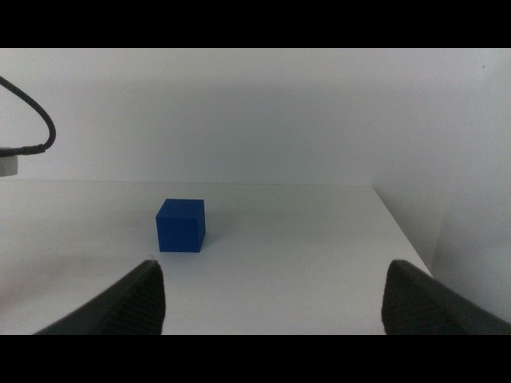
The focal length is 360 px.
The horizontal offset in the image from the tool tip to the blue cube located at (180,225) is 0.098 metres to the left.
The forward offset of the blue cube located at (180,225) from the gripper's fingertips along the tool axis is 0.296 metres.
